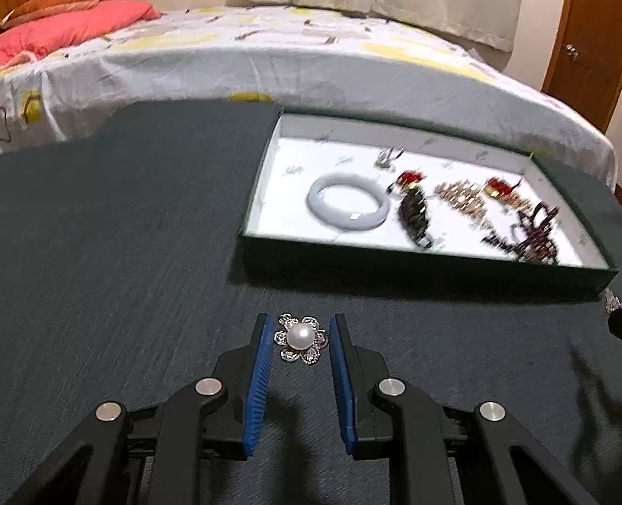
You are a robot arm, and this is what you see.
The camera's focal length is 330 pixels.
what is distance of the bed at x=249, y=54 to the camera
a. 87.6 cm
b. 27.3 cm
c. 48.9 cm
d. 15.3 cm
c
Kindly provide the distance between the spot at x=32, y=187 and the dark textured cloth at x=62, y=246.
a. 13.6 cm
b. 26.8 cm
a
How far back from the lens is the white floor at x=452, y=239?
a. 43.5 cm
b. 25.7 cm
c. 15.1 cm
b
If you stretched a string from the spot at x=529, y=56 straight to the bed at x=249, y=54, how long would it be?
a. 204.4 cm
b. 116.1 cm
a
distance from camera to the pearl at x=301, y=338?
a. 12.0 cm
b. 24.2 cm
a
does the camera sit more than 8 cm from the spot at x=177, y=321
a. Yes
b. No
a
